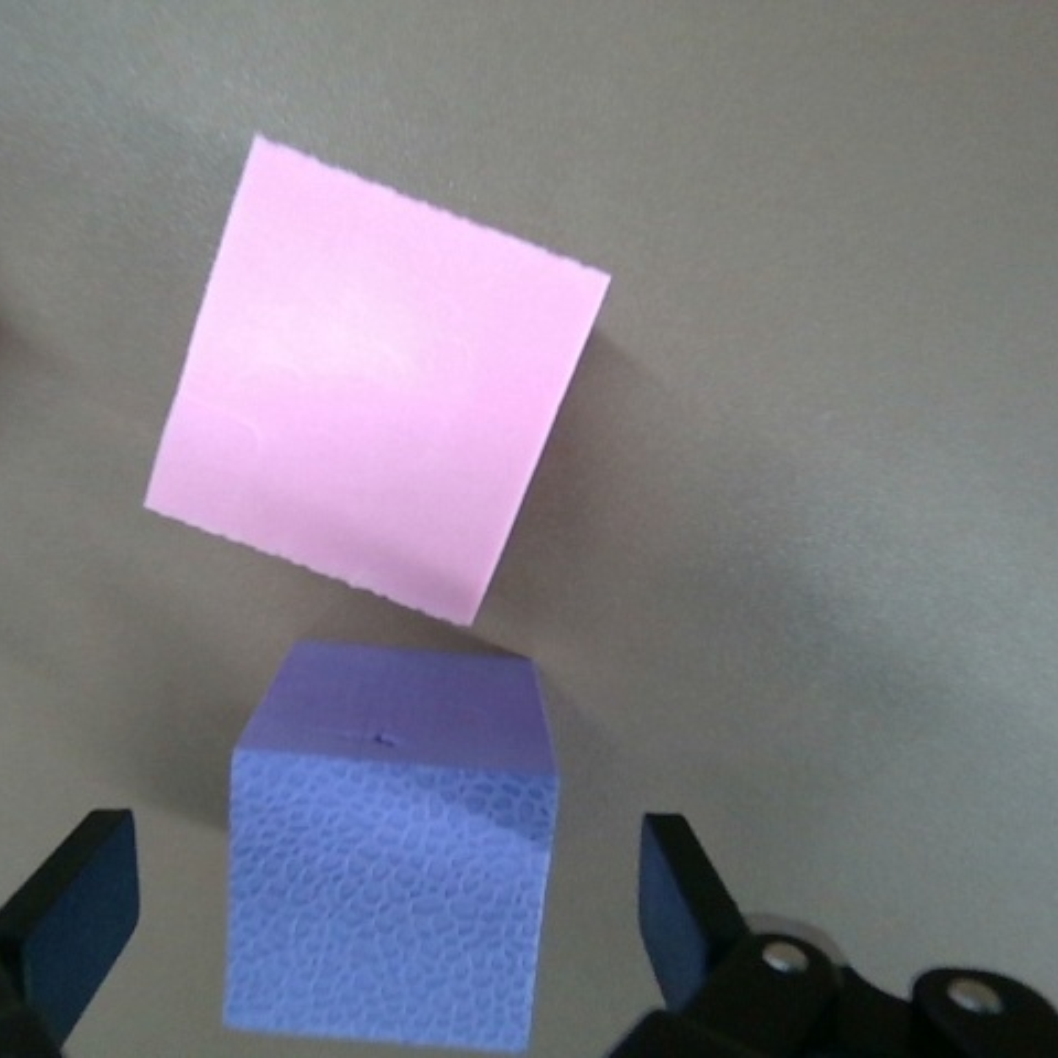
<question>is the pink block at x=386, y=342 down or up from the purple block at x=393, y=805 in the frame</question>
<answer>up</answer>
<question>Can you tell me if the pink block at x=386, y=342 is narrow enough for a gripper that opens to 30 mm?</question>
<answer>No</answer>
